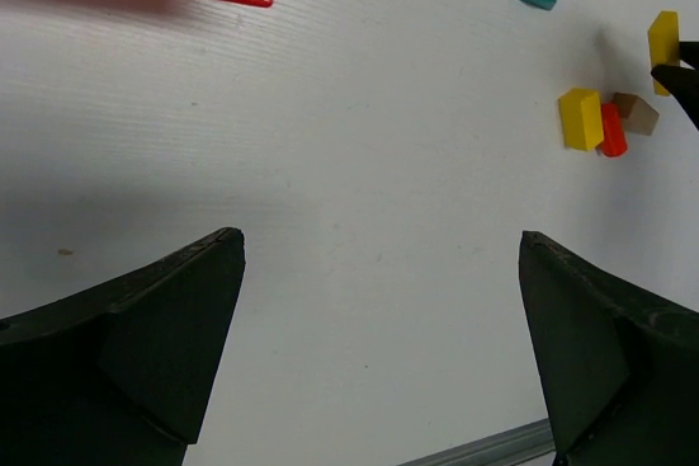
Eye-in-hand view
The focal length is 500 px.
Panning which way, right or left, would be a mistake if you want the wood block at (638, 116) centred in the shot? left
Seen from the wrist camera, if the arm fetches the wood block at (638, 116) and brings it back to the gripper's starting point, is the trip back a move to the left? yes
